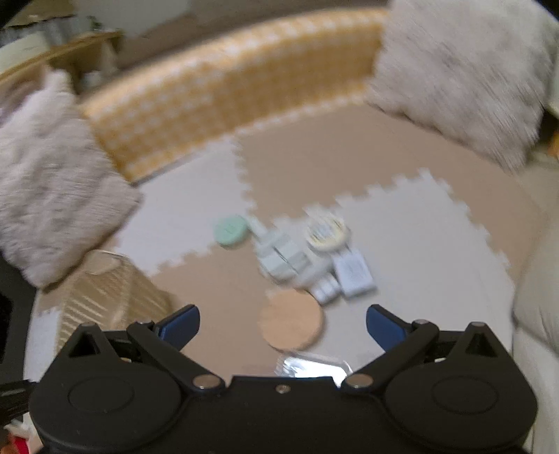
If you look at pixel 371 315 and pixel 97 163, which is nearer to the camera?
pixel 371 315

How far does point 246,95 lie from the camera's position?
1.502 feet

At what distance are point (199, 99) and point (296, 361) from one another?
47.8 centimetres

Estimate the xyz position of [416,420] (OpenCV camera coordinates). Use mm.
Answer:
(27, 36, 39)

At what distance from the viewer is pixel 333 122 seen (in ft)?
1.61

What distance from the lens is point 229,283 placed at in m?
0.32

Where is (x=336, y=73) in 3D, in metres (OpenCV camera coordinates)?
(0.110, -0.360, 0.463)

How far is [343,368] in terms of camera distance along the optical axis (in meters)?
0.23

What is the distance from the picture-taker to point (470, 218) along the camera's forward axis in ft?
0.94

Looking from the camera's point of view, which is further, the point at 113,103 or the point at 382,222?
the point at 113,103

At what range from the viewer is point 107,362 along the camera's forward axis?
5.3 centimetres

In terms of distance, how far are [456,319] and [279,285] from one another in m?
0.20

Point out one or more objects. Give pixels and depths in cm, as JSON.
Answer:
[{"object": "shiny wrapper", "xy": [310, 365], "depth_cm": 23.8}, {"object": "mint green disc", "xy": [230, 230], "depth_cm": 35.9}]

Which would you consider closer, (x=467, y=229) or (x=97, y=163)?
(x=467, y=229)

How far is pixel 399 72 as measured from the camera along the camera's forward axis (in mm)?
382

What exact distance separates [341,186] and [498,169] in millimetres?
288

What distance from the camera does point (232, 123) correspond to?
51.0cm

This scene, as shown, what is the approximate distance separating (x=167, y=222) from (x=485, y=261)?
48.9cm
